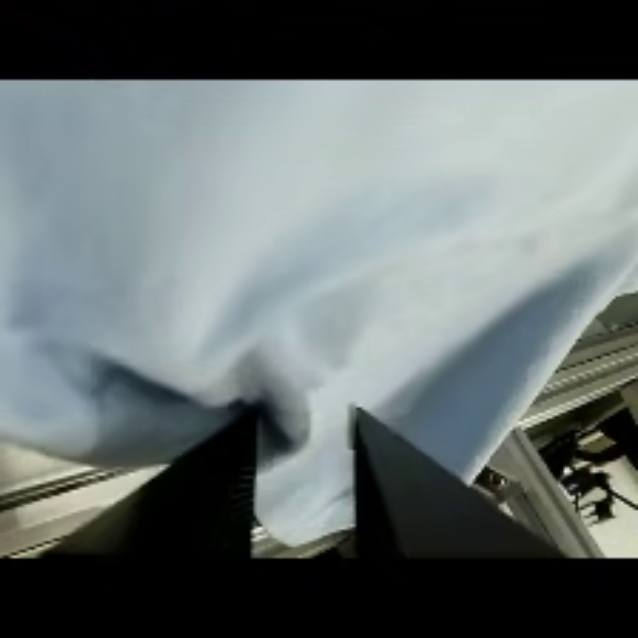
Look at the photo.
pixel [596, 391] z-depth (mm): 454
